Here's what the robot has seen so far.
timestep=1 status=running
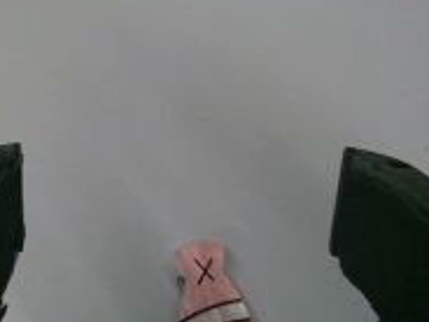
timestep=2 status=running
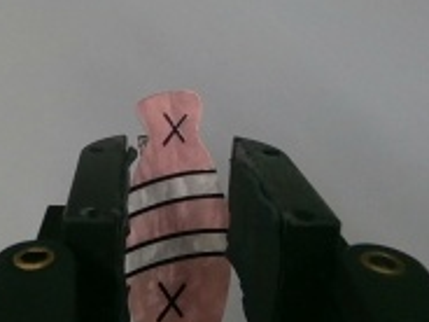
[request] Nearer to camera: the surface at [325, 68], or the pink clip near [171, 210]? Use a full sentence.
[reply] Of the surface at [325, 68] and the pink clip near [171, 210], the camera is closer to the pink clip near [171, 210].
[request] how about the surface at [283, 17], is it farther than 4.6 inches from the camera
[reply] yep
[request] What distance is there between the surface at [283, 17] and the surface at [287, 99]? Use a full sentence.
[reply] The surface at [283, 17] and the surface at [287, 99] sit about 1.6 inches from each other.
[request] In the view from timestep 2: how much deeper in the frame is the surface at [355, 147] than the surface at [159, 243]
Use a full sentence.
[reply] With the surface at [159, 243] set to zero depth, the surface at [355, 147] sits at 3.5 inches.
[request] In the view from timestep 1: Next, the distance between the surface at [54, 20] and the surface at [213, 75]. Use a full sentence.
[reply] Between the surface at [54, 20] and the surface at [213, 75], the distance is 2.8 inches.
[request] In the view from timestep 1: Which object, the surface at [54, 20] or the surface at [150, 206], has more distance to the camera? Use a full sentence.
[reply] Of the pair the surface at [54, 20] and the surface at [150, 206], the one farther out is the surface at [54, 20].
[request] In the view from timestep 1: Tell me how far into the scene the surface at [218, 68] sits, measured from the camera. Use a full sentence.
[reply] The depth of the surface at [218, 68] is 7.5 inches.
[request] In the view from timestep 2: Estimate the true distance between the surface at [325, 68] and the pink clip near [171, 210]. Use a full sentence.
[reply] In the real scene, the surface at [325, 68] and the pink clip near [171, 210] are separated by 4.8 inches, point to point.
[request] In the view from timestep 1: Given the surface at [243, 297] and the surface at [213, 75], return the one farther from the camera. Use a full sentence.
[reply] When the surface at [243, 297] and the surface at [213, 75] are compared by camera distance, the farther is the surface at [213, 75].
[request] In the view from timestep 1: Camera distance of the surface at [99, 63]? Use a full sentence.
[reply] The camera depth at the surface at [99, 63] is 7.5 inches.
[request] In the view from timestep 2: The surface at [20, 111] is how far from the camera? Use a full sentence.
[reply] Seen from the camera, the surface at [20, 111] lies at a depth of 7.1 inches.
